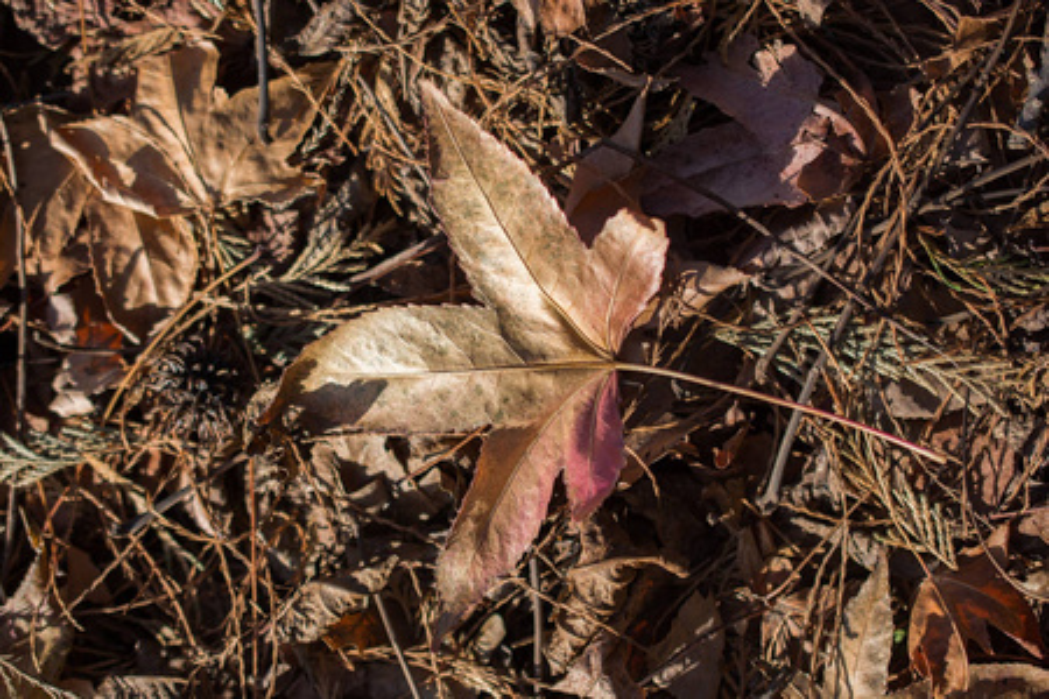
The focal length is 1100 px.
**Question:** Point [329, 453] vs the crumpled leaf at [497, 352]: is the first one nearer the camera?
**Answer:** No

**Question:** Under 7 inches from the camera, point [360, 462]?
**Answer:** No

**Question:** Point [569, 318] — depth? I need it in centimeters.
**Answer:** Depth: 26.7 centimeters.

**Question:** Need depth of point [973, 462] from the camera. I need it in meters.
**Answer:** Maybe 0.299 meters.

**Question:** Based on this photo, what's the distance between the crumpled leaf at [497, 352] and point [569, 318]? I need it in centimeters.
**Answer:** Straight line: 2.0 centimeters.

